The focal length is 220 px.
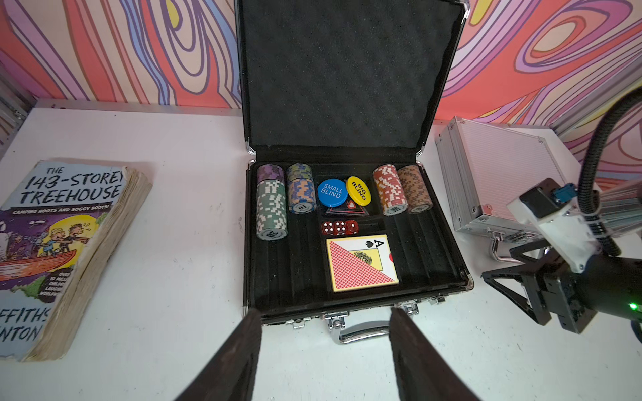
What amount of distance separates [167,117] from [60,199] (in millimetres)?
184

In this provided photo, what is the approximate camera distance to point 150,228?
11.63 inches

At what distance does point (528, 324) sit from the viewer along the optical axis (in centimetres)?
33.1

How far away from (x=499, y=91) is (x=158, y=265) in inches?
28.56

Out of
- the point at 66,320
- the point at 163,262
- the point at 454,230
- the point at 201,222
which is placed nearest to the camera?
the point at 66,320

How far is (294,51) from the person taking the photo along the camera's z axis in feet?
0.95

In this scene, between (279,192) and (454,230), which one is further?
(454,230)

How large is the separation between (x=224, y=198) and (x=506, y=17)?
1.823 feet

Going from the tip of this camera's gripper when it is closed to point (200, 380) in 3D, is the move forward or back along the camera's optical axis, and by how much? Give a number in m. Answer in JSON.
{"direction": "back", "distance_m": 0.032}

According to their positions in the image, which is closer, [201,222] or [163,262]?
[163,262]

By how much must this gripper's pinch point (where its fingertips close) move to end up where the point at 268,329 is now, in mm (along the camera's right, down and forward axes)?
(-64, 97, 172)

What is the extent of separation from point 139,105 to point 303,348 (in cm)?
46.6

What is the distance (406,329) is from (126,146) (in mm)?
441

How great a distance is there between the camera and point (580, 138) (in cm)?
60.5

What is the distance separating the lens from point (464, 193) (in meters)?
0.38

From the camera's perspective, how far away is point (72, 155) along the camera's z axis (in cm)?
32.1

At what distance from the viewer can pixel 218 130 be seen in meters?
0.39

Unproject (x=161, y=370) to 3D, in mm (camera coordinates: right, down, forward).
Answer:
(-167, 169, 232)

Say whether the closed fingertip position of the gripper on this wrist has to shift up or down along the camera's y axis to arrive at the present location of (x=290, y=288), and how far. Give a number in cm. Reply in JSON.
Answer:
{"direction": "down", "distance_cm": 5.6}

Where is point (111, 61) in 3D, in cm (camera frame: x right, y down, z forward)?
(-32.8, -19.8, 34.9)

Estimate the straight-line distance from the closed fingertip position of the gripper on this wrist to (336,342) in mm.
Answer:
211

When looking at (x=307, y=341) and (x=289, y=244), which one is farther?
(x=289, y=244)

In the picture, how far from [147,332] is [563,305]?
45.1 centimetres

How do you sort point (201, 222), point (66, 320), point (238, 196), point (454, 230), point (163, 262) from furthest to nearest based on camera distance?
point (454, 230)
point (238, 196)
point (201, 222)
point (163, 262)
point (66, 320)

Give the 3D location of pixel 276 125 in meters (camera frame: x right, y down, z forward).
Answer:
(-0.068, -0.099, 0.333)

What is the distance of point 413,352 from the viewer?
6.9 centimetres

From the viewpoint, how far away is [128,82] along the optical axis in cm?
37.7
